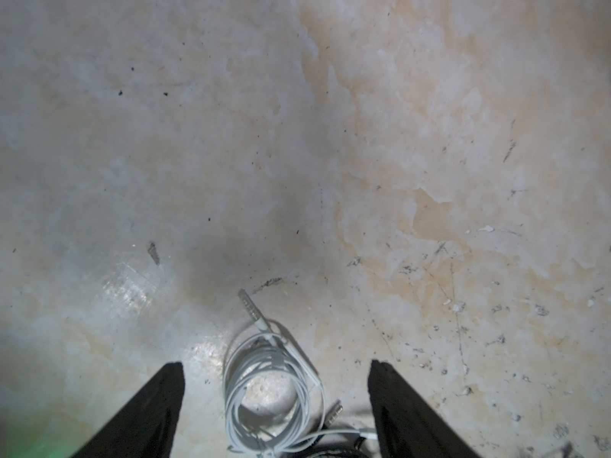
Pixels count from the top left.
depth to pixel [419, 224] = 0.177 m.
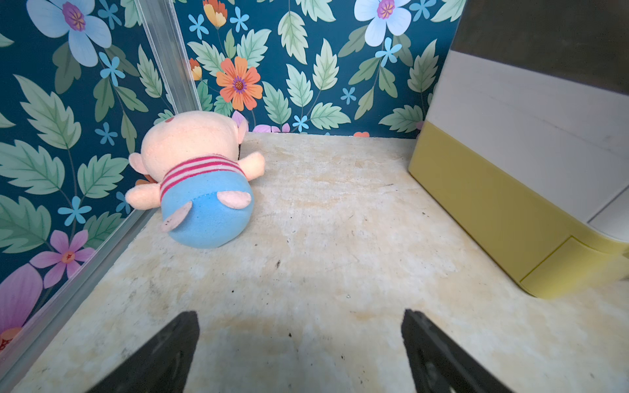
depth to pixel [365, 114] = 0.424 m.
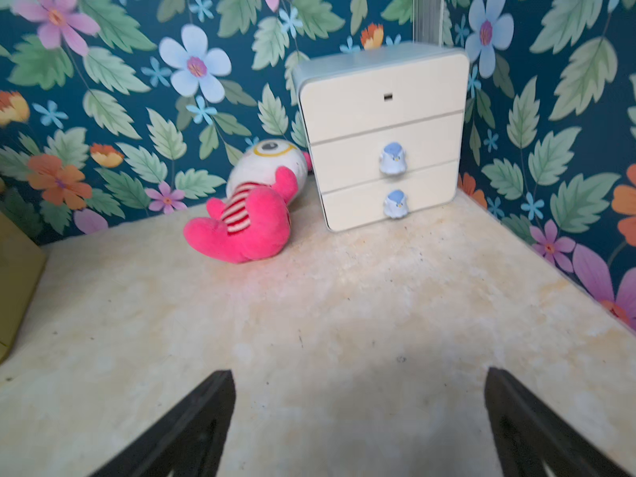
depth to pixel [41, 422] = 0.241 m.
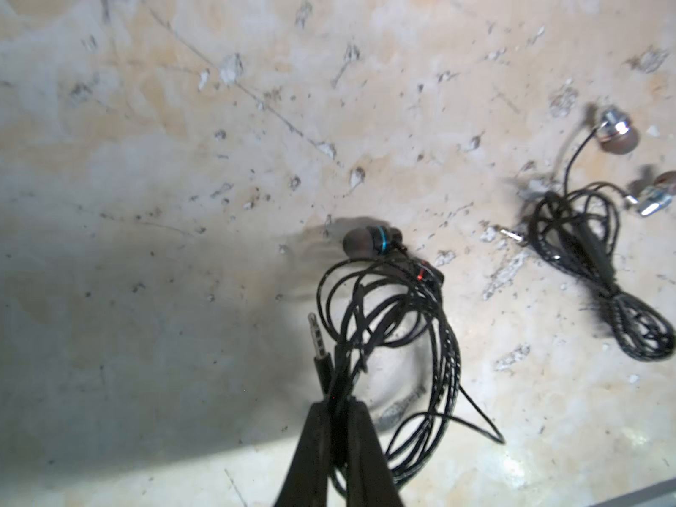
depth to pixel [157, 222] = 0.105 m.
